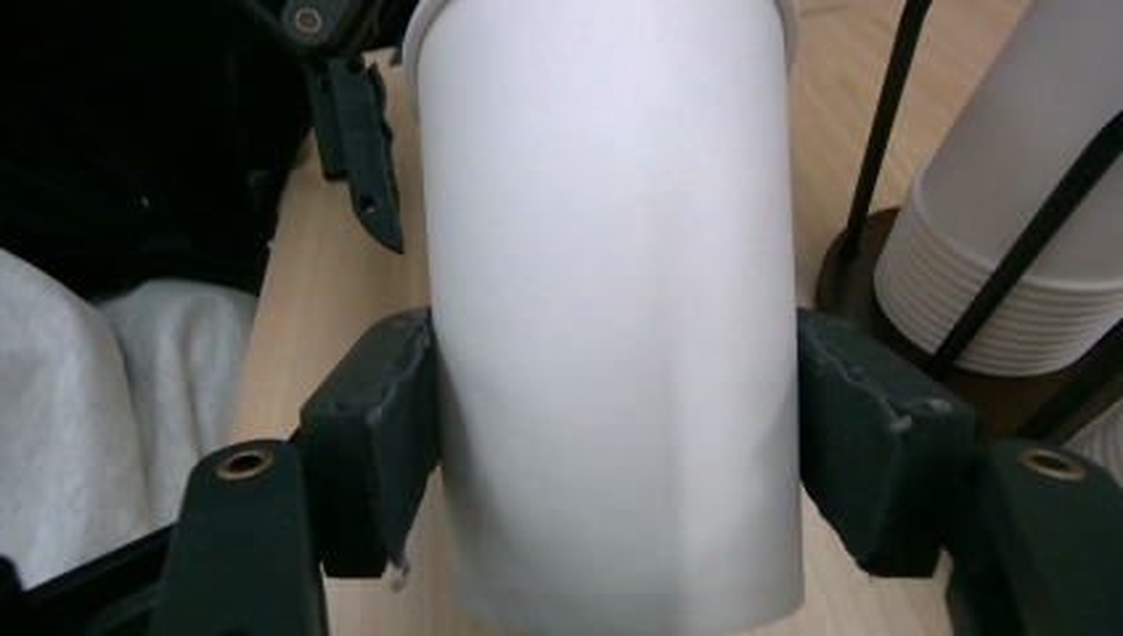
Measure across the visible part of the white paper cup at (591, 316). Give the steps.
Actual size ≈ 5.4 cm
Opposite edges: (433, 319), (793, 314)
Size in pixels = √((793 − 433)² + (319 − 314)²) = 360 px
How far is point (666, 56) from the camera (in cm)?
7.3
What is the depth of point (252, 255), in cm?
33.8
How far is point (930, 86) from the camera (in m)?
0.336
